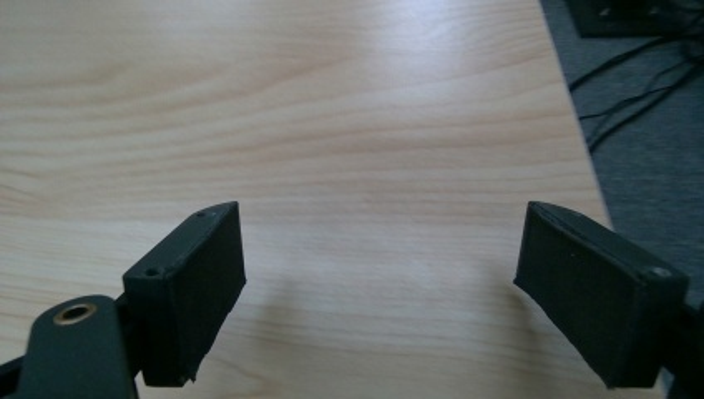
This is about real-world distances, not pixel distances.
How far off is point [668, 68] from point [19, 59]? 1558 millimeters
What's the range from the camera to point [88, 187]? 140 millimeters
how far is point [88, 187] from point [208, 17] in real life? 109 millimeters
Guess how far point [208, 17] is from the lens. 192 millimeters
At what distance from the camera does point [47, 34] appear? 197 millimeters
